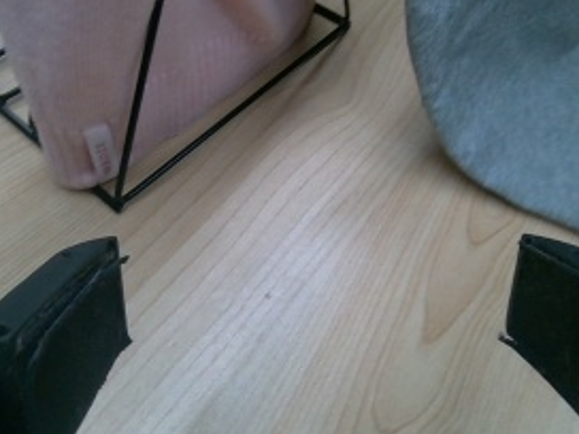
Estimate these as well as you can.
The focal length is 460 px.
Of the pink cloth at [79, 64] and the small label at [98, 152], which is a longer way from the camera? My answer is the small label.
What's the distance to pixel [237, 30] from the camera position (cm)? That's 22.1 centimetres.
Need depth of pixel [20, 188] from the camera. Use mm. Somewhere near 211 millimetres.
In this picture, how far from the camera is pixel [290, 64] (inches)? Close to 10.8 inches.
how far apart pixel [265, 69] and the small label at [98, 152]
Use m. 0.116 metres
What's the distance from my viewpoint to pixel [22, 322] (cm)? Pixel [22, 322] sits about 6.2 centimetres away.
